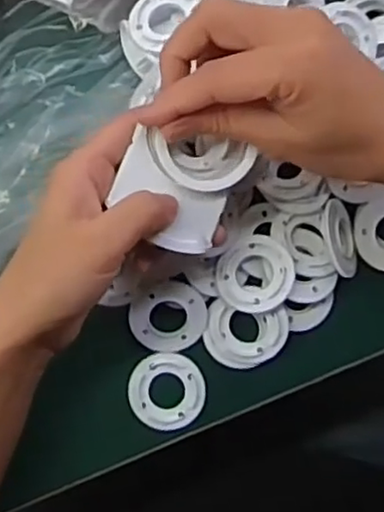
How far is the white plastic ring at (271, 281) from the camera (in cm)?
36.2
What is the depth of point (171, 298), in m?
0.371
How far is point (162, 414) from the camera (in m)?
0.372
